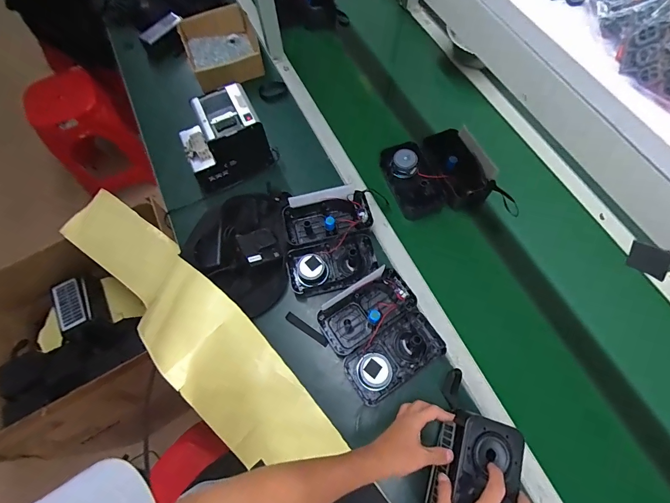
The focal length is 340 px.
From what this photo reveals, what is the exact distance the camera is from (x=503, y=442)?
486mm

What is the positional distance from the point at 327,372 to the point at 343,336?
0.245 feet

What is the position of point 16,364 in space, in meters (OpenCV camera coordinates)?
(-0.840, 0.298, 0.893)

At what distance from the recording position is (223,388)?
1.851ft

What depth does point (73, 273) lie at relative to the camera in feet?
3.207

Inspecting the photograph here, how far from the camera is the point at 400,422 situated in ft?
1.689

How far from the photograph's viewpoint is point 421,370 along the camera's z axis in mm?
631

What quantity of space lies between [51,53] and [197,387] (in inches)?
67.06

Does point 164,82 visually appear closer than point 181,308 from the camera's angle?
No

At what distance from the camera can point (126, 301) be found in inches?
38.40

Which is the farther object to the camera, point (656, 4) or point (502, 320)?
point (502, 320)

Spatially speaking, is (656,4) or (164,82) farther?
(164,82)

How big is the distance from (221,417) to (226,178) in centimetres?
48.0

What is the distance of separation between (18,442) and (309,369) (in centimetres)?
68.3

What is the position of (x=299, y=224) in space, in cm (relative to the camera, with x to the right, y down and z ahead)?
(-7.9, -6.0, 74.5)

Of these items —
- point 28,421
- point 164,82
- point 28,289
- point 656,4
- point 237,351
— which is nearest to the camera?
point 656,4

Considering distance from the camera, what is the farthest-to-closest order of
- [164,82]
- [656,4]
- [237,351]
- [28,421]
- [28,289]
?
1. [28,289]
2. [164,82]
3. [28,421]
4. [237,351]
5. [656,4]

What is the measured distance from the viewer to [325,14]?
986 millimetres

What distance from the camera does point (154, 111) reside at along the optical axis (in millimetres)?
847

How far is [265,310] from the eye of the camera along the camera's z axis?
0.678 meters

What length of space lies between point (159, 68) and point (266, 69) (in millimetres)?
274

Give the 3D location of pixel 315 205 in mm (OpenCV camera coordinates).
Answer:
(-41, -96, 713)

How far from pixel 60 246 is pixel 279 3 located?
856 mm
